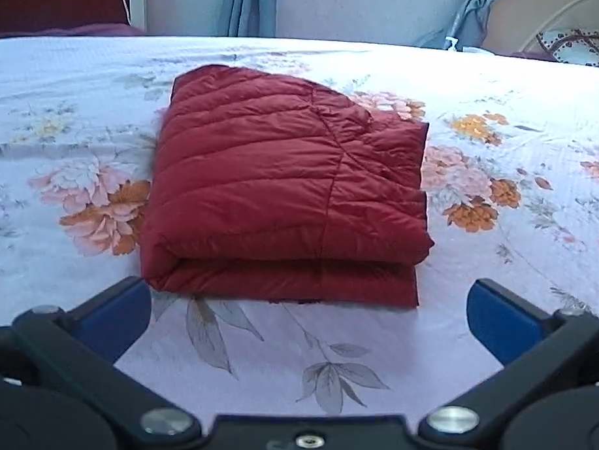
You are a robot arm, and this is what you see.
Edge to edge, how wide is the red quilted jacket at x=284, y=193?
It measures about 22.7cm.

